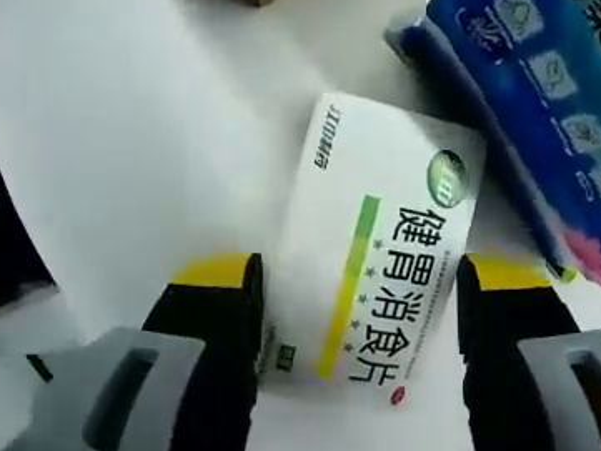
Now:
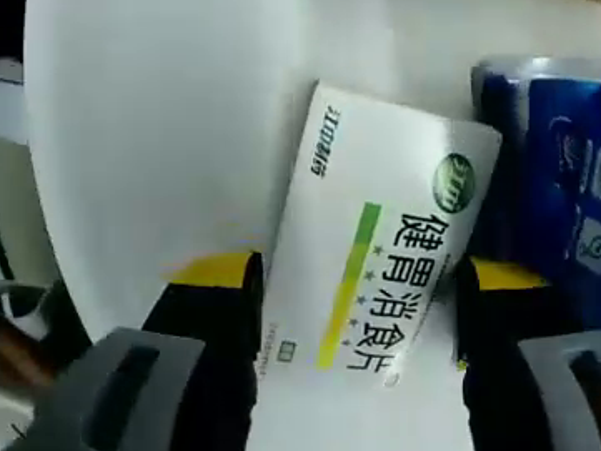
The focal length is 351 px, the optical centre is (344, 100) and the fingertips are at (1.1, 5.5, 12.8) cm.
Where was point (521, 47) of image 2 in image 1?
out of view
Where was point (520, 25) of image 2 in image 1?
out of view
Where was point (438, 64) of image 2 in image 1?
[361, 57]
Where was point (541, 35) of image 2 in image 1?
out of view
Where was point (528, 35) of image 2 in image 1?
out of view
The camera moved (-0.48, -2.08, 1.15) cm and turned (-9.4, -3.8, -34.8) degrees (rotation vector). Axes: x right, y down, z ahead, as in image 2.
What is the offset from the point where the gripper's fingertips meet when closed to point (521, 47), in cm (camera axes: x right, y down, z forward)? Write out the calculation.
In image 1: out of view, so can't triangulate
Estimated depth ≈ 13.6 cm
Right of the camera ≈ 7.6 cm
Down from the camera ≈ -2.3 cm
From the fingertips = (right, down, depth) - fingertips = (7.6, -2.3, 13.6) - (1.1, 5.5, 12.8) = (6.5, -7.8, 0.8) cm
Would closing now pinch that exact spot? no
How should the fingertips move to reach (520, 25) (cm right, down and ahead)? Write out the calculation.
In image 1: out of view, so can't triangulate
Estimated depth ≈ 13.5 cm
Right of the camera ≈ 7.5 cm
Down from the camera ≈ -3.2 cm
From the fingertips = (right, down, depth) - fingertips = (7.5, -3.2, 13.5) - (1.1, 5.5, 12.8) = (6.4, -8.7, 0.7) cm
Would closing now pinch that exact spot? no
